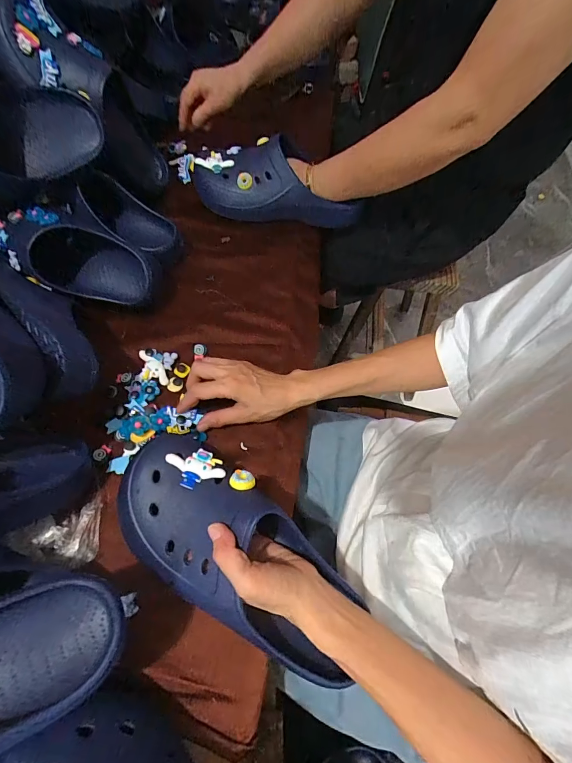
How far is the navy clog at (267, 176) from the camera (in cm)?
58.7
